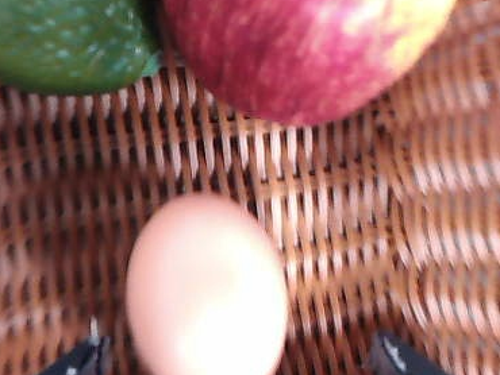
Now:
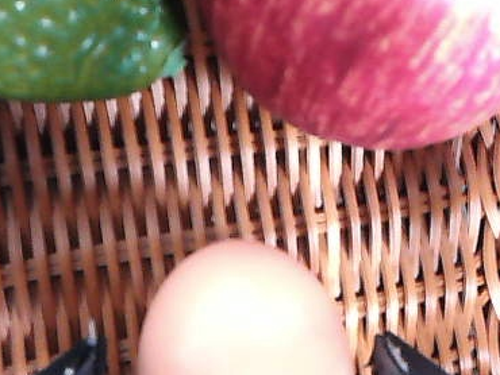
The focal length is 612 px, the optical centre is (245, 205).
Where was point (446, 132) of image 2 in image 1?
[337, 108]
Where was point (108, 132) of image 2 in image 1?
[103, 123]
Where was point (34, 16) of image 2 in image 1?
[59, 29]
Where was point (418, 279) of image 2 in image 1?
[342, 236]
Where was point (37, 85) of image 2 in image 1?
[58, 76]
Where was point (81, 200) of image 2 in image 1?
[83, 174]
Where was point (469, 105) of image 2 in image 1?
[343, 84]
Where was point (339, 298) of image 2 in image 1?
[282, 250]
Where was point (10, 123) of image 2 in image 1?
[30, 116]
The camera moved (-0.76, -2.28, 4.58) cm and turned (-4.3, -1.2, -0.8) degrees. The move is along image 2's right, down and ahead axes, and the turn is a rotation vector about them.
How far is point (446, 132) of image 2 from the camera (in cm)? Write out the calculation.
In image 1: (337, 108)
Lens distortion: small
Corrected for the turn = (337, 108) rotated by (4.3, 1.2, 0.8) degrees = (353, 61)
Parallax in x = 353 - 446 = -93 px
Pixels from centre = 353 - 245 = 108 px
Depth = (focal length * move right - pixels from centre * move ahead) / parallax = (612 * (-0.76) - 108 * 4.58) / (-93) = (-465.12 - 494.64) / (-93) = -959.76 / (-93) = 10.3 cm
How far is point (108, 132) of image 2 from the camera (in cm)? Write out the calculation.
In image 1: (103, 123)
Lens distortion: small
Corrected for the turn = (103, 123) rotated by (4.3, 1.2, 0.8) degrees = (116, 74)
Parallax in y = 74 - 132 = -58 px
Pixels from centre = 74 - 205 = -131 px
Depth = (focal length * move down - pixels from centre * move ahead) / parallax = (612 * (-2.28) - (-131) * 4.58) / (-58) = (-1395.36 - (-599.98)) / (-58) = -795.38 / (-58) = 13.7 cm
